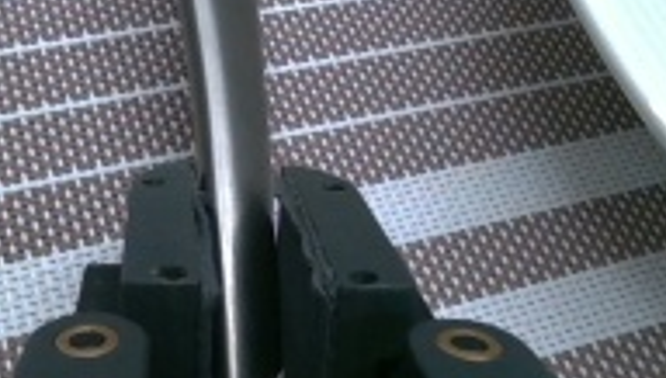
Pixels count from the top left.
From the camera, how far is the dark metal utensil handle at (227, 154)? 3.8 inches
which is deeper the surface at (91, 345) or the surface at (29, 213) The surface at (29, 213)
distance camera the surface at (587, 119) 5.7 inches
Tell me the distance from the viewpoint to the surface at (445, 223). 5.0 inches
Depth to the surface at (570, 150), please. 5.6 inches
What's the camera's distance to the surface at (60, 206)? 4.3 inches
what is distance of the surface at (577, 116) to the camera 5.7 inches
